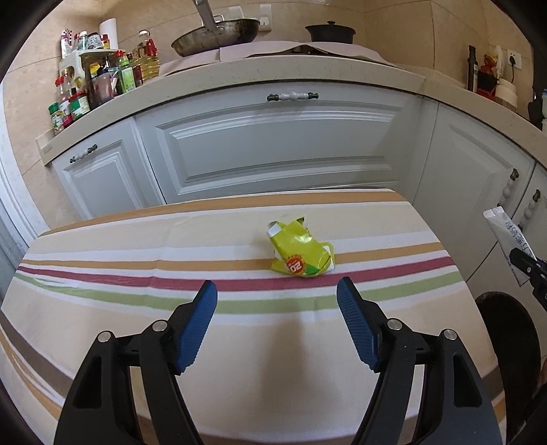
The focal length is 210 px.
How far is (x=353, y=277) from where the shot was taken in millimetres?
160

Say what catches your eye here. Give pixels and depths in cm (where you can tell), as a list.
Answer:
- crumpled yellow-green carton [300, 251]: 15.3 cm
- black pot [330, 33]
- striped tablecloth [136, 259]: 18.6 cm
- stone counter [259, 73]: 36.1 cm
- pan [218, 34]

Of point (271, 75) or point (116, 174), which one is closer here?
point (271, 75)

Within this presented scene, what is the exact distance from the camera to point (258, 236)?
20.2 centimetres

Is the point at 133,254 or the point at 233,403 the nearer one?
the point at 233,403

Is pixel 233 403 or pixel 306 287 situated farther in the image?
pixel 306 287

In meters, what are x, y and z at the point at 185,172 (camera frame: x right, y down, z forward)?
(-0.250, -0.156, 0.519)

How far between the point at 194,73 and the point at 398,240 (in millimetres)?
483

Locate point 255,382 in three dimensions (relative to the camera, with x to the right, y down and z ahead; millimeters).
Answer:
(-14, 96, 106)

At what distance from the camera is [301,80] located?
15.37 inches

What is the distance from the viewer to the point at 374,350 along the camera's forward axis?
0.064 m

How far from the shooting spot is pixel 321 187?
62.0 cm

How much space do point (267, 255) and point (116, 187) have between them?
1.883ft

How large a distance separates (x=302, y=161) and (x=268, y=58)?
0.290m

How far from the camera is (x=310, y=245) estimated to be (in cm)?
15.5

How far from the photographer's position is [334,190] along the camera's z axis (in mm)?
252

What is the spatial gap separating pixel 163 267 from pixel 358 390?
0.192 meters

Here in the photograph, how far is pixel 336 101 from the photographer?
0.436 metres
